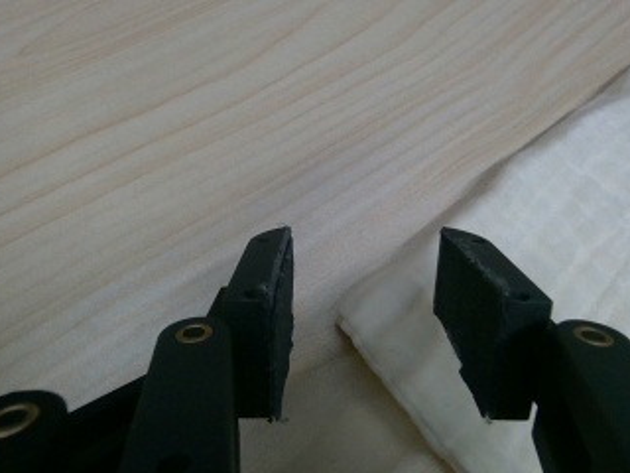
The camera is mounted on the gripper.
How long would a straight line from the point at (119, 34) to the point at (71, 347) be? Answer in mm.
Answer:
122 millimeters.
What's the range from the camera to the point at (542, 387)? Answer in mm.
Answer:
70 millimeters.
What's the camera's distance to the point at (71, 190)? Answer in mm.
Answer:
139 millimeters.
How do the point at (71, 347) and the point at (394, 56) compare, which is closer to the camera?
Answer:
The point at (71, 347).
